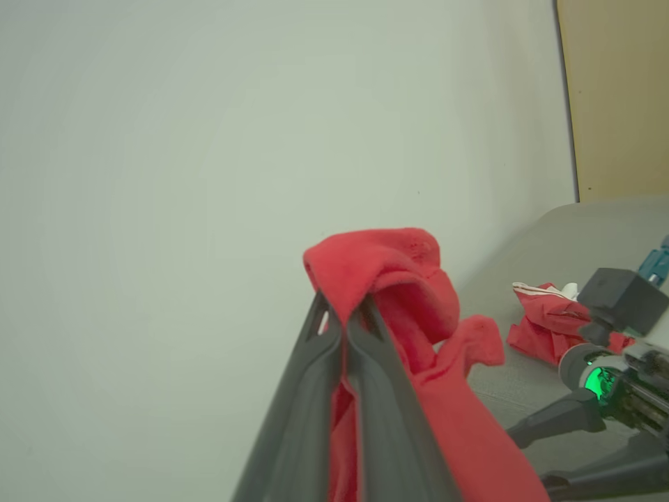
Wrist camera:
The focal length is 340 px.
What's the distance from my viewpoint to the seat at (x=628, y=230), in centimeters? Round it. 80
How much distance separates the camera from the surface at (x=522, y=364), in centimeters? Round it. 51
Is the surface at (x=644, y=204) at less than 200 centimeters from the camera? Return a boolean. true
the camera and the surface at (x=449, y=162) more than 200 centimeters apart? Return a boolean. false
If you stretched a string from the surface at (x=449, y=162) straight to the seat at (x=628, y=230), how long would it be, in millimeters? 480
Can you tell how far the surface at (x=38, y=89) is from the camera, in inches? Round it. 15
